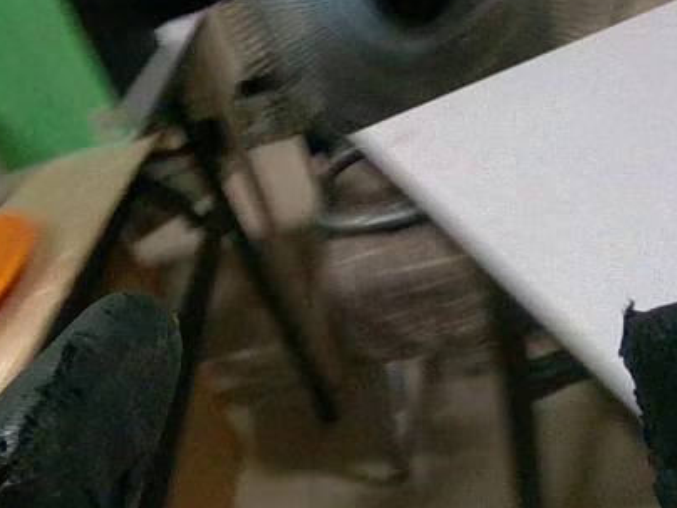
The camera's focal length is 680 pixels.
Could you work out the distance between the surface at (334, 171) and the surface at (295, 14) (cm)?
24.8 centimetres

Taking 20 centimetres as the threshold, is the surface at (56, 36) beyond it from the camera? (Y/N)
Y

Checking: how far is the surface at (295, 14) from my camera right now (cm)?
84.0 centimetres

